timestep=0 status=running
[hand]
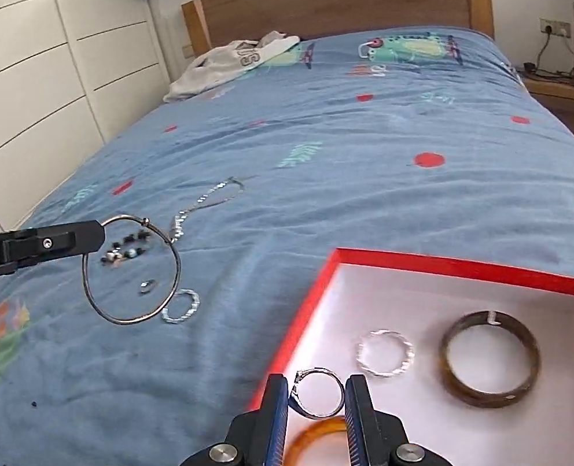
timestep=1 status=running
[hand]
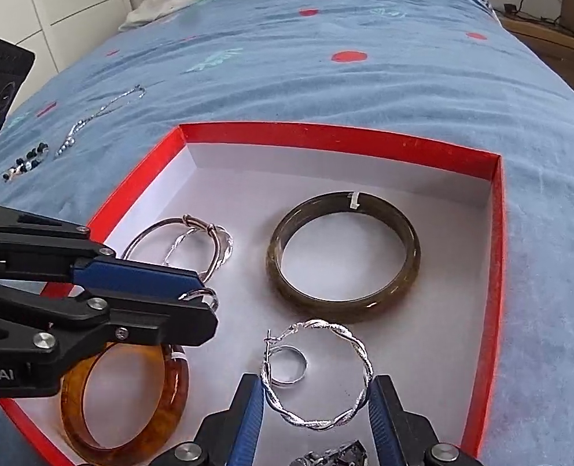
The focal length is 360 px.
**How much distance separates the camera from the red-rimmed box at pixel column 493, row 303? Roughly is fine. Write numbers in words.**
one hundred four millimetres

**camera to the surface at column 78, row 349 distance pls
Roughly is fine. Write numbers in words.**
ninety-one millimetres

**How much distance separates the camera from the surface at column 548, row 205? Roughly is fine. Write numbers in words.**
one hundred seventy-one millimetres

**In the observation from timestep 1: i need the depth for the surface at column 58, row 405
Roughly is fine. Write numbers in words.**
one hundred forty-one millimetres

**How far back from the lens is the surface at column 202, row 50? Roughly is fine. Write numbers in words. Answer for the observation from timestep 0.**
one thousand eight hundred seven millimetres

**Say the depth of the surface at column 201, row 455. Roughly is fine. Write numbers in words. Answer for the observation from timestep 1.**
seventy millimetres

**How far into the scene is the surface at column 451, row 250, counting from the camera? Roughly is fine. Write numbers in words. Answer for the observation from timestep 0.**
three hundred two millimetres

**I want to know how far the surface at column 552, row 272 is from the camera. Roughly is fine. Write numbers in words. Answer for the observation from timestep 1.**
one hundred thirty-nine millimetres

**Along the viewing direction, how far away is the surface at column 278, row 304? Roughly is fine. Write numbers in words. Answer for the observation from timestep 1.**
one hundred sixty-two millimetres

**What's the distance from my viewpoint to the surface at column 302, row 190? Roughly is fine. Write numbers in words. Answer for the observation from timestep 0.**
four hundred fifty-two millimetres

